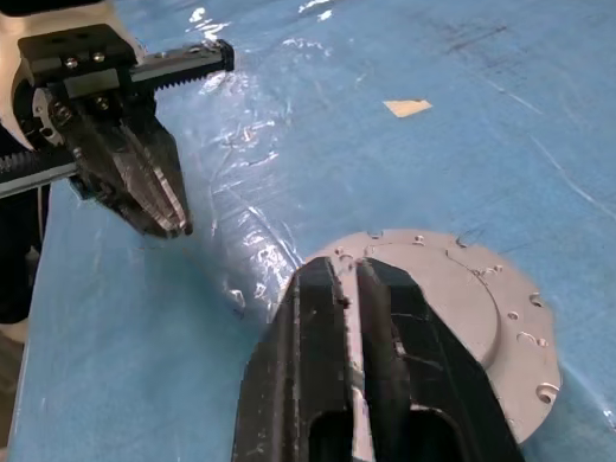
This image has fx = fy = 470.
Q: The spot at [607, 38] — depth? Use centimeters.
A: Around 33.3 cm.
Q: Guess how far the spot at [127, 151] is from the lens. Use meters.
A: I'd say 0.156 m.
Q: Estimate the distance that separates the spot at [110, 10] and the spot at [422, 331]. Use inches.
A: About 6.6 in, straight-line.
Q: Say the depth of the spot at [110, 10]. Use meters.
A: I'd estimate 0.172 m.
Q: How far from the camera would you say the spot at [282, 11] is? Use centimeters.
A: Around 53.6 cm.
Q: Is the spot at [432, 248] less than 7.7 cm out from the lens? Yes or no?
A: No.
